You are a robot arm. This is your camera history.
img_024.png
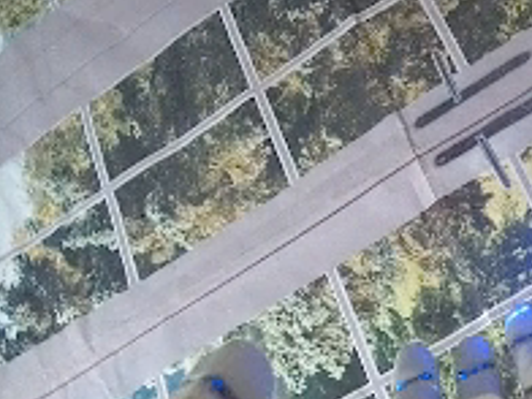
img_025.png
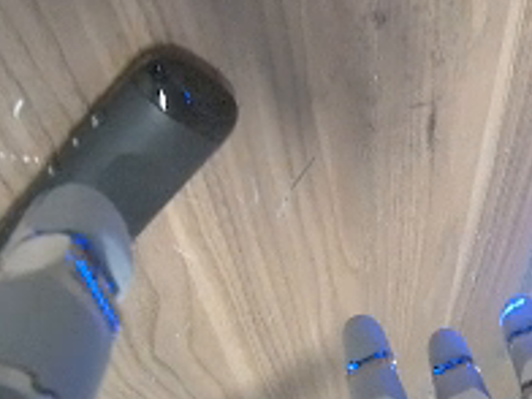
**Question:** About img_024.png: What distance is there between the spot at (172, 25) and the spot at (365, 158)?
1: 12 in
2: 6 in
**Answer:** 1

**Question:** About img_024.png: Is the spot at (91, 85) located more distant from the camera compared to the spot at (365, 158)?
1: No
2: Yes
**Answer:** 2

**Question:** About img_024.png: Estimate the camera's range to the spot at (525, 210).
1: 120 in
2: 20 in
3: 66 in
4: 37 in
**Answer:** 2

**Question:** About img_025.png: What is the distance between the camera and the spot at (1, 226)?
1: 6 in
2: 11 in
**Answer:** 2

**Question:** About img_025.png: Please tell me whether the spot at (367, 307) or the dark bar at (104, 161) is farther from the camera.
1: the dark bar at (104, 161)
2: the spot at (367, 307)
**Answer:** 2

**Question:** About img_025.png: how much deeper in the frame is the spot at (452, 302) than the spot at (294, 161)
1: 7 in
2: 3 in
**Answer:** 1

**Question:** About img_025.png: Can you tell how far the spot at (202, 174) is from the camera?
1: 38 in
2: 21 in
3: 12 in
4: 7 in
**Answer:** 3

